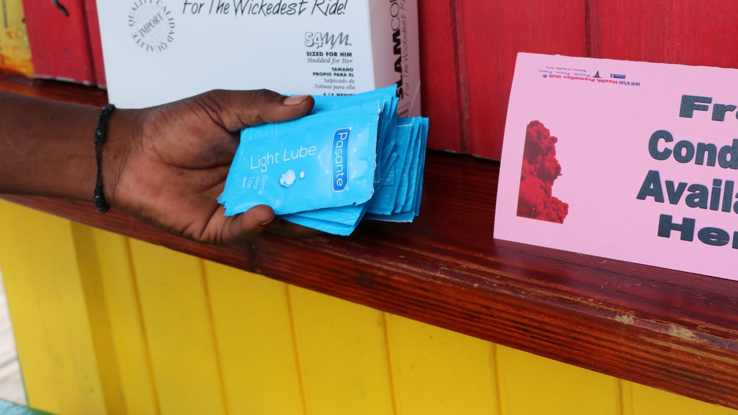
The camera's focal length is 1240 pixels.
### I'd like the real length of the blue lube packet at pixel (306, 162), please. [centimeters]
About 8.5 centimetres

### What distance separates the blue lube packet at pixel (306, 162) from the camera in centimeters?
About 62.6 centimetres

